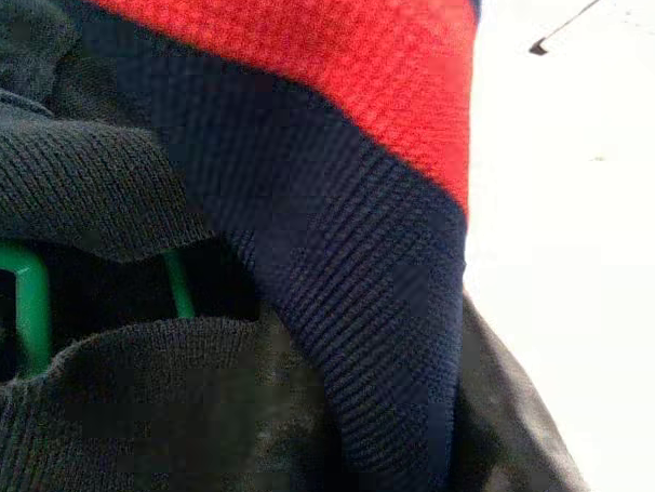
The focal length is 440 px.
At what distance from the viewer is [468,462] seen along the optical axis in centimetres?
5.7

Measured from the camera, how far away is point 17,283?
0.244 feet

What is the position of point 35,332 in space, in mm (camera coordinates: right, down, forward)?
(-51, 15, 76)

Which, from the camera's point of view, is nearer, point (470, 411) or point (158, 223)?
point (470, 411)

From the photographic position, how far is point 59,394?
0.227 ft

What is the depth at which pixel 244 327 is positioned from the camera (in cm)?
7.3

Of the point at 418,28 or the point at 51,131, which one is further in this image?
the point at 51,131

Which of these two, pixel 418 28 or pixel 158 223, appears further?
pixel 158 223

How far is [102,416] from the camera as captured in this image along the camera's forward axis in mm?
71

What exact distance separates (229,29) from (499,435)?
0.060 meters

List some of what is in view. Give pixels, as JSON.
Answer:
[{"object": "green hanger bar", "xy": [28, 303]}]

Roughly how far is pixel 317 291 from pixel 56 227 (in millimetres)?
46

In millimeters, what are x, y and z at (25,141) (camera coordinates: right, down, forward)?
(-47, -16, 67)

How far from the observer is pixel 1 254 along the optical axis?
7.3 centimetres

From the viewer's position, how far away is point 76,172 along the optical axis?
0.070 metres

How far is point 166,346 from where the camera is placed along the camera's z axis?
0.251ft

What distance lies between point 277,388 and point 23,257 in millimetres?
50
